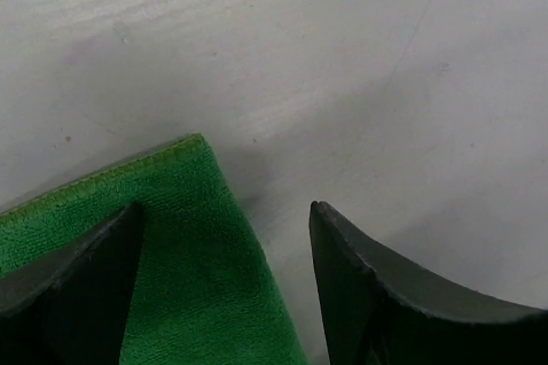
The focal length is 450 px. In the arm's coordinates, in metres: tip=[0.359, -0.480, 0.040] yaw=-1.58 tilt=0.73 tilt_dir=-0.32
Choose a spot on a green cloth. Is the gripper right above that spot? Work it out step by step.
Green cloth: pixel (210, 340)
Where the gripper would land: (219, 198)
Error right in the image ≈ -0.003 m
Error up in the image ≈ -0.056 m
Image right, in the arm's axes = (cos(yaw), sin(yaw)) = (cos(-1.58), sin(-1.58)) = (-0.009, -1.000)
Image up, in the arm's axes = (-sin(yaw), cos(yaw)) = (1.000, -0.009)
Move = error right × image right + error up × image up = -0.003 × (-0.009, -1.000) + (-0.056) × (1.000, -0.009) = (-0.056, 0.004) m
New position = tip + move = (0.359, -0.480) + (-0.056, 0.004) = (0.303, -0.476) m
Length of the move = √((-0.056)² + 0.004²) = 0.056 m
Lined up (within 0.02 m)? 0.056 ≥ 0.02, so no
